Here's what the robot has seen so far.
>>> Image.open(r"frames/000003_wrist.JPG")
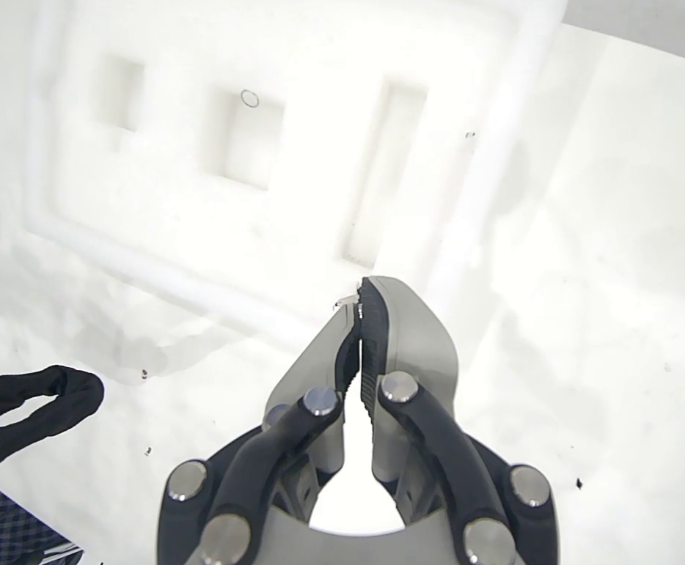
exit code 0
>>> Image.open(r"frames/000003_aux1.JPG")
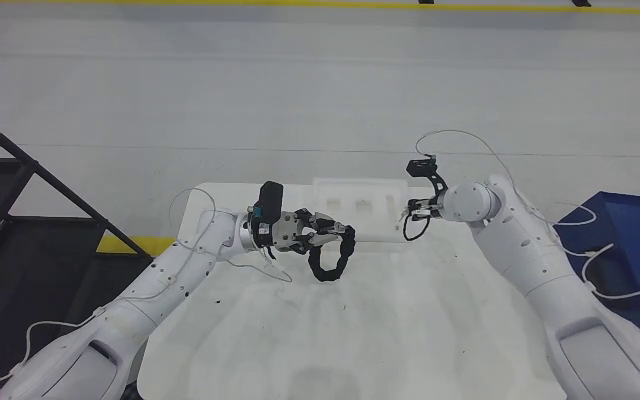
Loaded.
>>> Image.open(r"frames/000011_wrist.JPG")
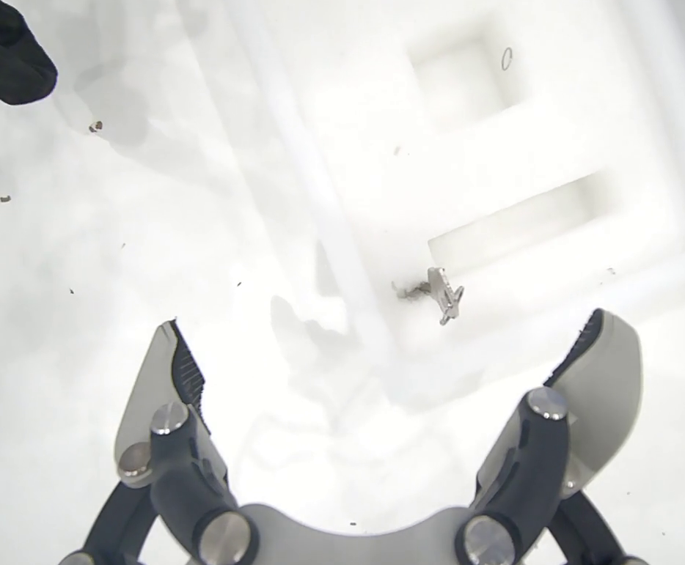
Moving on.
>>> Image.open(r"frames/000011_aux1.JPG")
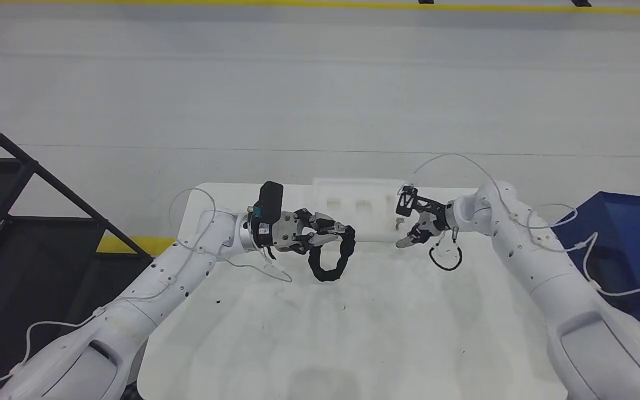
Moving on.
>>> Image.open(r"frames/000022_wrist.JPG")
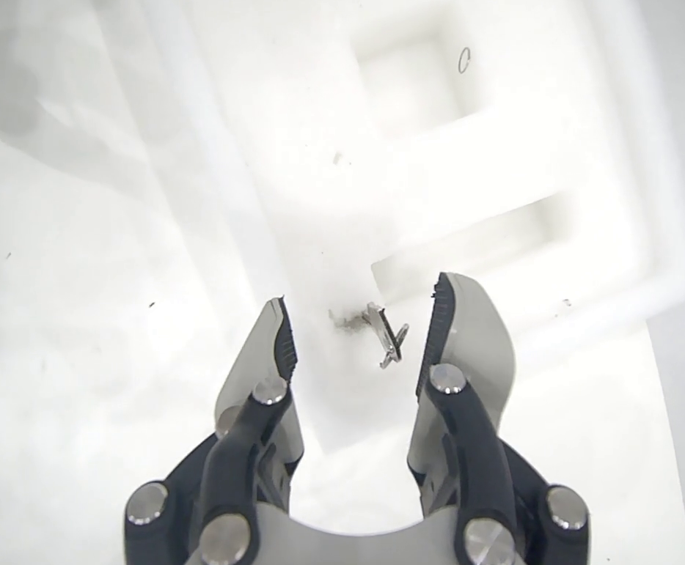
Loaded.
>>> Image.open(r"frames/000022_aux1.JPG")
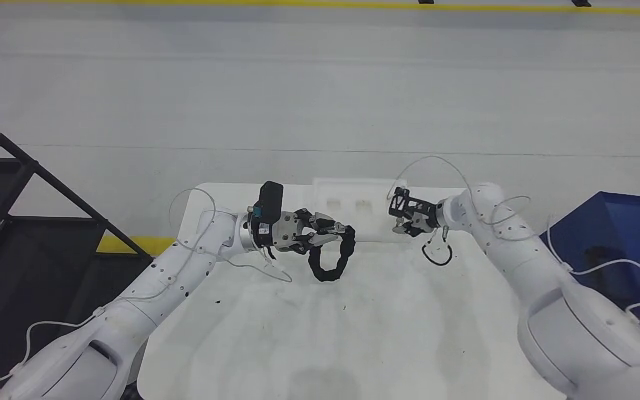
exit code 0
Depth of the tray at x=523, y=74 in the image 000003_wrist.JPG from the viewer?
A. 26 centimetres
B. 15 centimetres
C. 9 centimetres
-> B
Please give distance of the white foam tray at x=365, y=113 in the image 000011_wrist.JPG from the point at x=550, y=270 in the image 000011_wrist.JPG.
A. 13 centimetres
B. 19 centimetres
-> A
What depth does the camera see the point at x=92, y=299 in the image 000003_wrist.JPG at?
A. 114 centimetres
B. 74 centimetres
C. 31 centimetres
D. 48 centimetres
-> C
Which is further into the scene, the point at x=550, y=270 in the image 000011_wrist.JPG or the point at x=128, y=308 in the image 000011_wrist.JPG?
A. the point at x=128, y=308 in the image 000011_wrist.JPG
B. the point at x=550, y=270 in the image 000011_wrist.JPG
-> A
